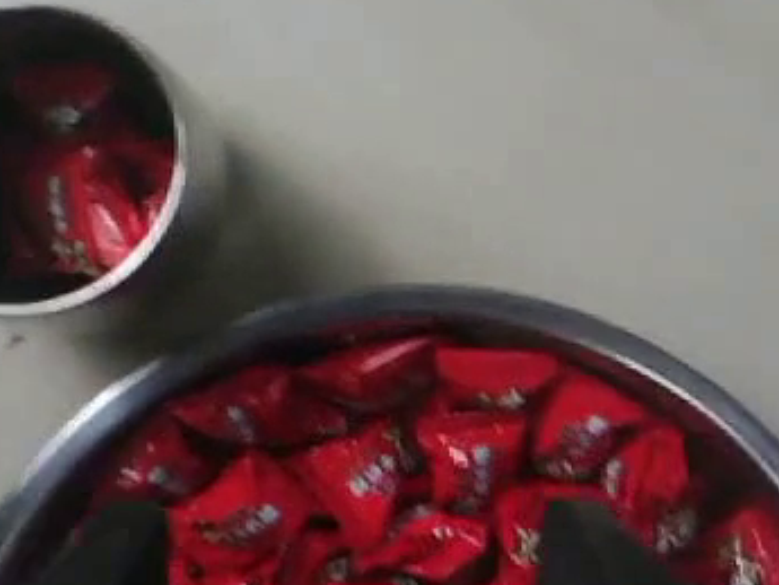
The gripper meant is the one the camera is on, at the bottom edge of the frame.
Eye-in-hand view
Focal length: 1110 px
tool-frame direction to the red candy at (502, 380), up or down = Down
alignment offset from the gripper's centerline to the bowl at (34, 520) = Left: 2.9 inches and down: 2.9 inches
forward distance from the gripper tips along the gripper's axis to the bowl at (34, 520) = 5.0 inches
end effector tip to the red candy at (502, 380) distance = 6.1 inches
